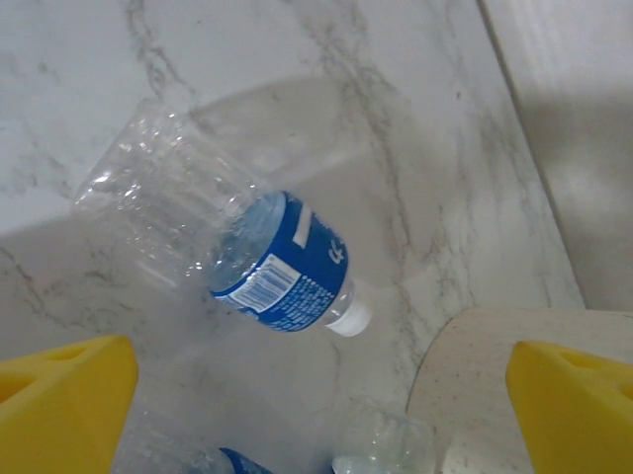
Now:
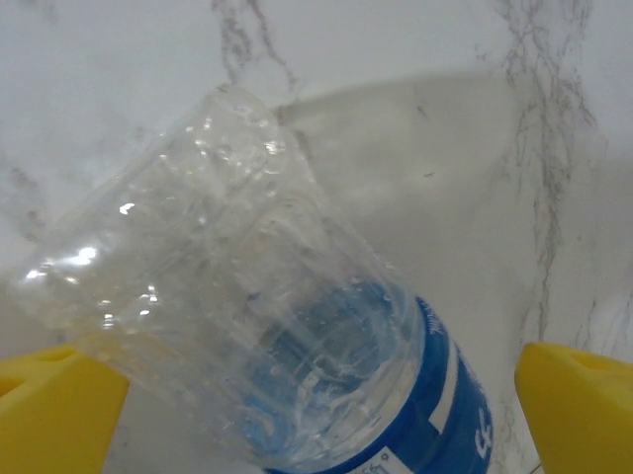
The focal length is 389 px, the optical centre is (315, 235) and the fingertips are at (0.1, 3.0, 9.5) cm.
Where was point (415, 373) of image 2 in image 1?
[280, 218]
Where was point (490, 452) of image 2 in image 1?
[345, 263]
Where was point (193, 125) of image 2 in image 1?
[133, 123]
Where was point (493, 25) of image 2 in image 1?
[305, 42]
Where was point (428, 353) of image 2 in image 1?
[288, 209]
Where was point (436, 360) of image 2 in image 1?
[293, 212]
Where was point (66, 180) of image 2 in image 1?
[79, 162]
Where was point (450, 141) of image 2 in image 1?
[299, 113]
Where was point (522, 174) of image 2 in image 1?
[355, 127]
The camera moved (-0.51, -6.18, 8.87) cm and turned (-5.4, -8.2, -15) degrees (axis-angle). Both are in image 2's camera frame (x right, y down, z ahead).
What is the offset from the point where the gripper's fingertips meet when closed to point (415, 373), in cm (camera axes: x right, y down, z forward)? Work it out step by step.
In image 1: (280, 218)
Lens distortion: small
With the camera's turn undone = (280, 218) rotated by (5.4, 8.2, 15) degrees = (346, 180)
Shift in y = 180 - 373 = -193 px
Pixels from centre = 180 - 235 = -55 px
Depth = (focal length × move down - pixels from centre × move ahead) / shift = (389 × (-6.18) - (-55) × 8.87) / (-193) = (-2404.02 - (-487.85)) / (-193) = -1916.17 / (-193) = 9.9 cm
Right of the camera = (x - centre x) × depth / focal length = (415 - 315) × 9.9 / 389 = 2.5 cm
Down from the camera = (y - centre y) × depth / focal length = (373 - 235) × 9.9 / 389 = 3.5 cm
From the fingertips = (right, down, depth) - fingertips = (2.5, 3.5, 9.9) - (0.1, 3.0, 9.5) = (2.4, 0.5, 0.4) cm
Between the fingers? maybe
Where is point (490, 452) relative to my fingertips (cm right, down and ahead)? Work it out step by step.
In image 1: (345, 263)
Lens distortion: small
With the camera's turn undone = (345, 263) rotated by (5.4, 8.2, 15) degrees = (398, 241)
Shift in y = 241 - 452 = -211 px
Pixels from centre = 241 - 235 = 6 px
Depth = (focal length × move down - pixels from centre × move ahead) / shift = (389 × (-6.18) - 6 × 8.87) / (-211) = (-2404.02 - 53.22) / (-211) = -2457.24 / (-211) = 11.6 cm
Right of the camera ≈ 5.3 cm
Down from the camera ≈ 6.6 cm
From the fingertips = (right, down, depth) - fingertips = (5.3, 6.6, 11.6) - (0.1, 3.0, 9.5) = (5.2, 3.6, 2.1) cm
Between the fingers? no
